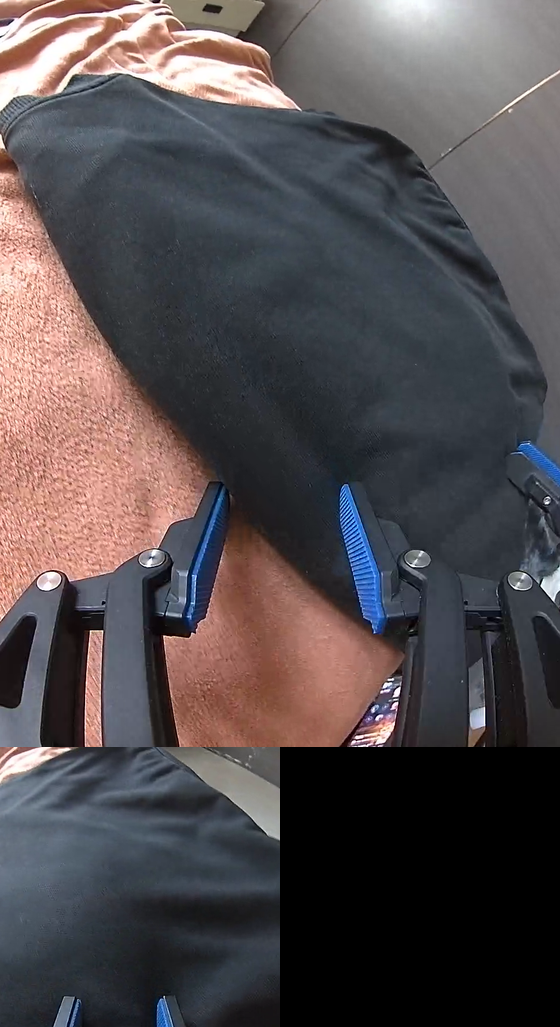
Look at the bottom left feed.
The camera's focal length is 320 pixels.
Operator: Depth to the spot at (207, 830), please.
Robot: Roughly 167 millimeters
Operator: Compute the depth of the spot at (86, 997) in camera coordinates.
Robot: Roughly 109 millimeters
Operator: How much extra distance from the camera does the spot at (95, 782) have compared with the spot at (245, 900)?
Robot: Roughly 73 millimeters
